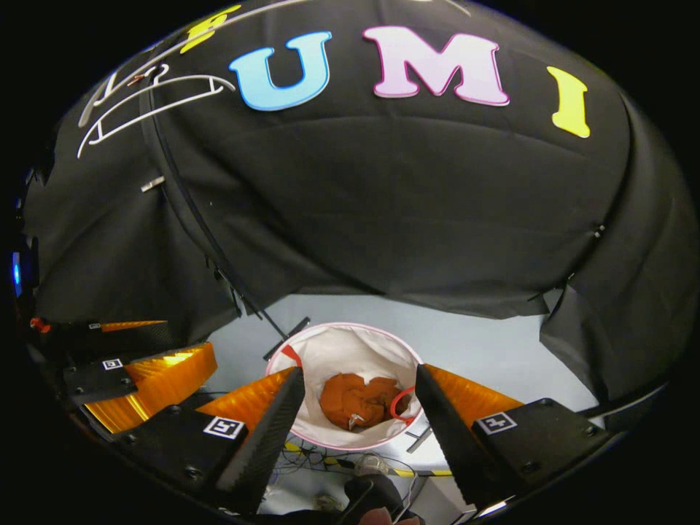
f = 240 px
| the spot at pixel x=378, y=359 distance from the laundry hamper at x=332, y=350 | 14 cm |
| the spot at pixel x=429, y=332 vs the spot at pixel x=298, y=144 nearer camera | the spot at pixel x=298, y=144 |
| estimated depth of the laundry hamper at x=332, y=350 | 66 cm |
| the spot at pixel x=314, y=347 depth from viewpoint | 64 cm |
| estimated depth of the spot at pixel x=378, y=359 | 63 cm |
